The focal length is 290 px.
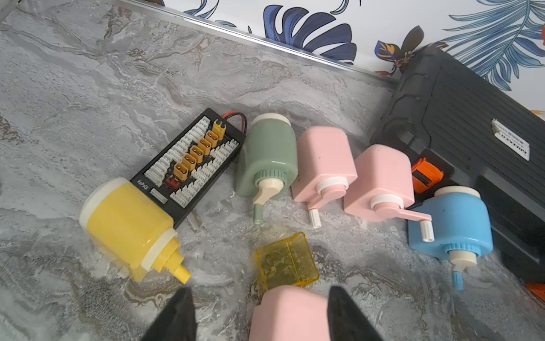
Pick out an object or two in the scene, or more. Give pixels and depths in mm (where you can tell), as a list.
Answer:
- clear yellow tray [286, 261]
- black charging board [195, 157]: 332 mm
- blue sharpener [448, 218]: 348 mm
- green sharpener [263, 158]: 290 mm
- yellow sharpener [129, 230]: 222 mm
- lone pink sharpener [283, 338]: 230 mm

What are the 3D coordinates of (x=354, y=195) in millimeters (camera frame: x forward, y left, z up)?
(364, -101, -27)

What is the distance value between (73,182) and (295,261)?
25.4 centimetres

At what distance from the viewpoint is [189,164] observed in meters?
0.323

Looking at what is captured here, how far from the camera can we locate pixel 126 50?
1.288 ft

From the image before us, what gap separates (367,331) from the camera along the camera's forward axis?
2.96 inches

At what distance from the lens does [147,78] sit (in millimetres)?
384

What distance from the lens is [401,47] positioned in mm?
546

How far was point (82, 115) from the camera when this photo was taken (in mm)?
331

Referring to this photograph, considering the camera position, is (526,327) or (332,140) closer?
(332,140)

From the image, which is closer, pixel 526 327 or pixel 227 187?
pixel 227 187

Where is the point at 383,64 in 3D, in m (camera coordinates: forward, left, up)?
(0.580, -0.228, 0.206)

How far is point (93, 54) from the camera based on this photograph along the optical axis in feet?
1.223

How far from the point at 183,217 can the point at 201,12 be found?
14.70 inches

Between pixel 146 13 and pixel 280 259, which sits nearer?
pixel 280 259

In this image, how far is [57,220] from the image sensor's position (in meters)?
0.280

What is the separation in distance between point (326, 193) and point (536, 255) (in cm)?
29.9

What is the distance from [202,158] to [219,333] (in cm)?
16.9
